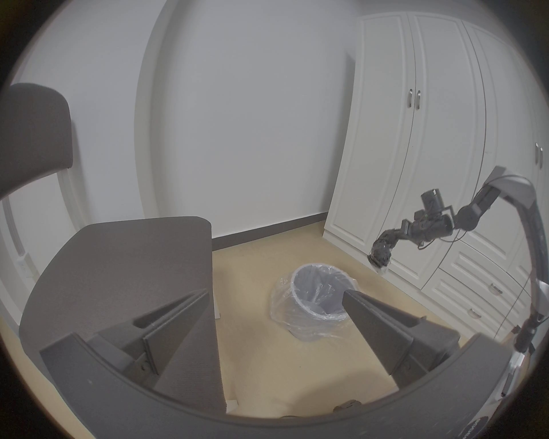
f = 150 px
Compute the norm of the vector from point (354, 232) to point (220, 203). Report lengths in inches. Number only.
34.3
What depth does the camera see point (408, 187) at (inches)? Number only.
23.8
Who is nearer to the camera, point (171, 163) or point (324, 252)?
point (171, 163)
